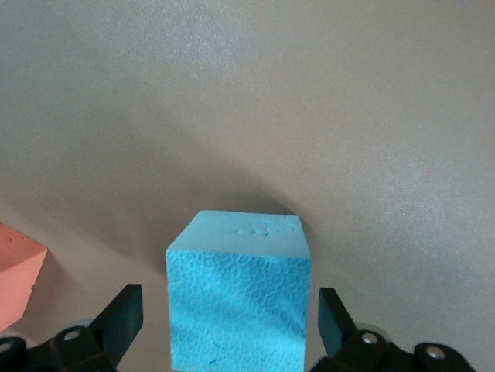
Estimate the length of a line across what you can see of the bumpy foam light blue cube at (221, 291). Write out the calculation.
Actual size ≈ 5.7 cm
Endpoints: (168, 291), (308, 291)
Size in the image = 308 - 168 = 140 px
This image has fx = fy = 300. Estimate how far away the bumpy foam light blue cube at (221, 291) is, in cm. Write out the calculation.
Distance = focal length · actual size / size in the image = 300 · 5.7 / 140 = 12.2 cm
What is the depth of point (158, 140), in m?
0.17
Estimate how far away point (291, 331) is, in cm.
12.4
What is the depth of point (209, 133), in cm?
17.1
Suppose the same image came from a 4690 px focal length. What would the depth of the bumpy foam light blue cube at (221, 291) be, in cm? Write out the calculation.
Distance = focal length · actual size / size in the image = 4690 · 5.7 / 140 = 190.9 cm
